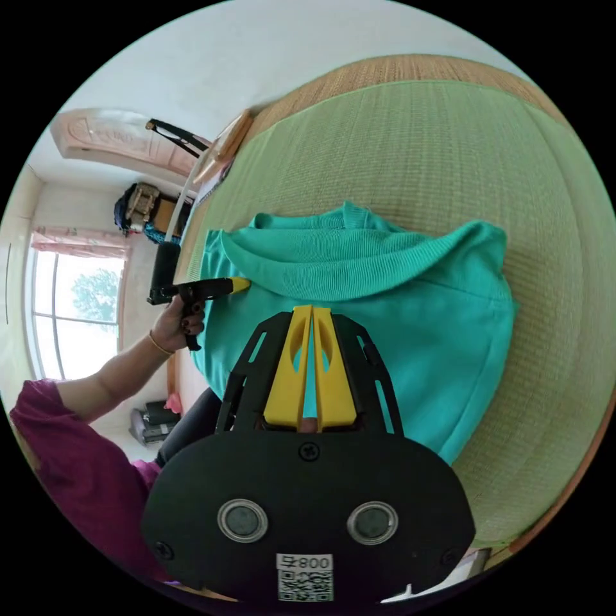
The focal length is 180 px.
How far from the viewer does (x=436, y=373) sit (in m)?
0.16

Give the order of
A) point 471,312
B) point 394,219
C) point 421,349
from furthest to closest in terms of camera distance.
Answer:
point 394,219
point 421,349
point 471,312

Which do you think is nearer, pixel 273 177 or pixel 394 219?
pixel 394 219

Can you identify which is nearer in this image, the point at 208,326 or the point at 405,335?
the point at 405,335

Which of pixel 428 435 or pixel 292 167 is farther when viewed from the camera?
pixel 292 167

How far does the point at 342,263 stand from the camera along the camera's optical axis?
22.6cm

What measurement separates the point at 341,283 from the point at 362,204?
0.14 m

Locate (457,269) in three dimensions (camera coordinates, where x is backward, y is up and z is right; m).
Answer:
(-0.147, 0.044, 0.153)

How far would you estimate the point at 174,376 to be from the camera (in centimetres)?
334.6

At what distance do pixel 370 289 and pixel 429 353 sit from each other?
3.89 inches

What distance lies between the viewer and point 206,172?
27.91 inches

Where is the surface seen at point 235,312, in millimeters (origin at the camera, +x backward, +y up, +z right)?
(-372, -1, -163)

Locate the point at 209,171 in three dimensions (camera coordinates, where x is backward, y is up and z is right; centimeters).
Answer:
(-69.7, 75.3, -54.2)

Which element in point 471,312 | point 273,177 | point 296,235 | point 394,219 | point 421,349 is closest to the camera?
point 471,312

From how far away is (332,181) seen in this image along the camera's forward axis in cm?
28.6

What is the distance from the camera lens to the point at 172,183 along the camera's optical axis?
1.56 metres

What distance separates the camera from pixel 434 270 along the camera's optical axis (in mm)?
162

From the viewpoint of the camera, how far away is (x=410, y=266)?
0.17 m

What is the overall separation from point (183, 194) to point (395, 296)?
143.8 cm

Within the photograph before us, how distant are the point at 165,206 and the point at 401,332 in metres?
3.24

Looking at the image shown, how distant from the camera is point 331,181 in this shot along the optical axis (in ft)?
0.94

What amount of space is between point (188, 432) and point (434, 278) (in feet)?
2.13

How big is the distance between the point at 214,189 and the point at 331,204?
32.73 inches
